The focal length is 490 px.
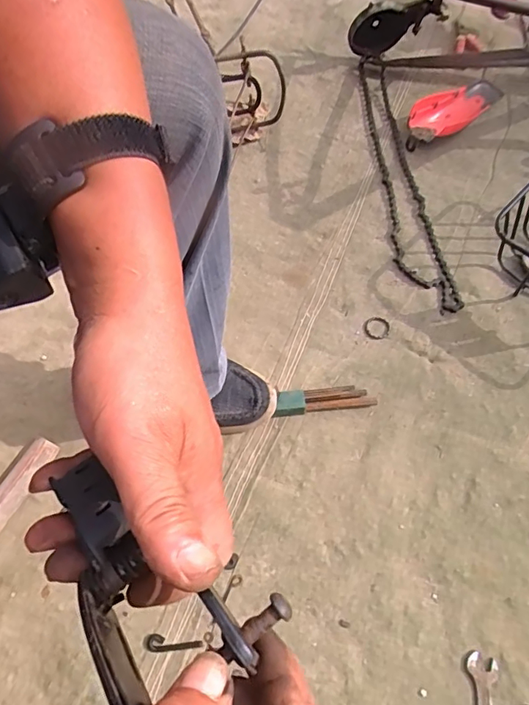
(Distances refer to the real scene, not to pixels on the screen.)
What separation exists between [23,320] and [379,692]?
2.249 ft

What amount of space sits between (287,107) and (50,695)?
35.95 inches

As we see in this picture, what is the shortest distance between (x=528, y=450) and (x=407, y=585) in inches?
9.11

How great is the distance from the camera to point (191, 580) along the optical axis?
0.552 ft

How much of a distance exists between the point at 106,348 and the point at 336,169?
72.1 cm

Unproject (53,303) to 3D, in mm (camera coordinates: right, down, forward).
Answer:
(-327, -75, 758)

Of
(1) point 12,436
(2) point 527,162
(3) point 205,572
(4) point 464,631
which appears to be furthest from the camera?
(2) point 527,162

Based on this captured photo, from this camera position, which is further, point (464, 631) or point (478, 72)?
point (478, 72)

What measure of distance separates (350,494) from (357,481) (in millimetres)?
19

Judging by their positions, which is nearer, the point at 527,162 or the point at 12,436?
the point at 12,436

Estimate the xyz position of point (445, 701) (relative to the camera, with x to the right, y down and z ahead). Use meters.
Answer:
(0.198, 0.381, 0.535)

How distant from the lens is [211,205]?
0.405 meters

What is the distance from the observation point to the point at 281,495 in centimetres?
62.7

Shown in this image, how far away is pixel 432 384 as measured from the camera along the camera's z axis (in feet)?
2.203

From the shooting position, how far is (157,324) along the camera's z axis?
0.686ft

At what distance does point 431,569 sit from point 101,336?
0.545 m

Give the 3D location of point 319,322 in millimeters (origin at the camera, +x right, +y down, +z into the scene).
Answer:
(82, -45, 725)

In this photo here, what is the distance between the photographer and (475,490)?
0.615 metres

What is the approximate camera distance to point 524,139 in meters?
0.793

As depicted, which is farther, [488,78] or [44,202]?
[488,78]

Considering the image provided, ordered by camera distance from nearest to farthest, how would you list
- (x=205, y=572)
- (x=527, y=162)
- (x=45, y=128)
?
1. (x=205, y=572)
2. (x=45, y=128)
3. (x=527, y=162)

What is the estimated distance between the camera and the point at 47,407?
694 millimetres

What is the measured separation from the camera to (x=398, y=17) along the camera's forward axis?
0.816 metres
